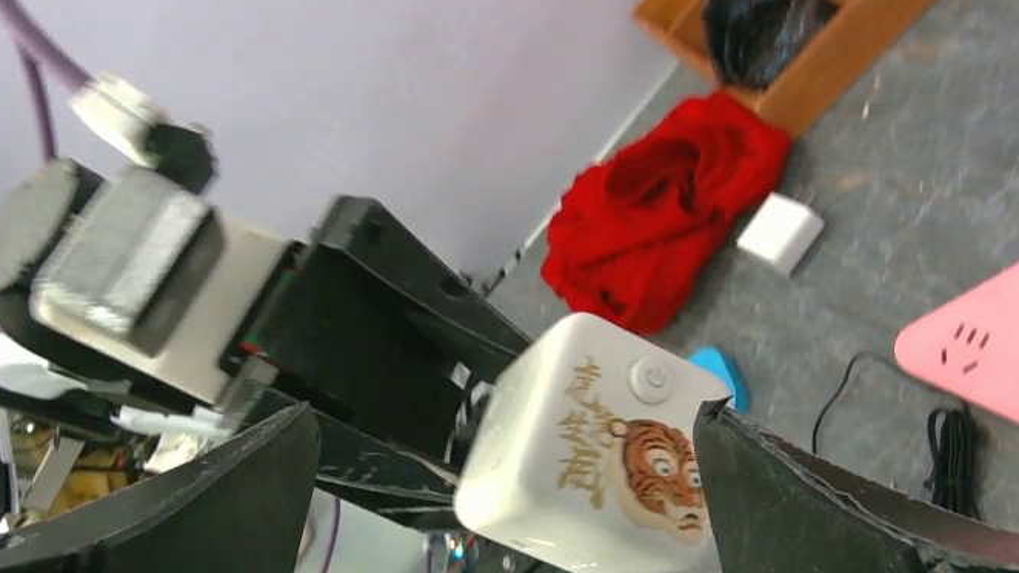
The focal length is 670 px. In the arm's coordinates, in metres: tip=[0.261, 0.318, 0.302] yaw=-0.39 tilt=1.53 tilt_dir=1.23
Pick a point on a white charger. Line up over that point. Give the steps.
White charger: at (785, 225)
Where the gripper would land: (578, 450)
Offset right in the picture ≈ -0.010 m (measured in the arm's xy plane; from this camera angle, the point appears right of the landing spot)
Offset up in the picture ≈ 0.252 m
Picture right, in the arm's axes = (cos(yaw), sin(yaw)) = (cos(-0.39), sin(-0.39)) = (0.925, -0.380)
Picture up, in the arm's axes = (-sin(yaw), cos(yaw)) = (0.380, 0.925)
Move = offset right × picture right + offset up × picture up = -0.010 × (0.925, -0.380) + 0.252 × (0.380, 0.925) = (0.087, 0.237) m
Goal = tip + move = (0.261, 0.318) + (0.087, 0.237) = (0.348, 0.555) m
Length of the move = √(0.087² + 0.237²) = 0.252 m
Already lined up (within 0.02 m)? 0.252 ≥ 0.02, so no
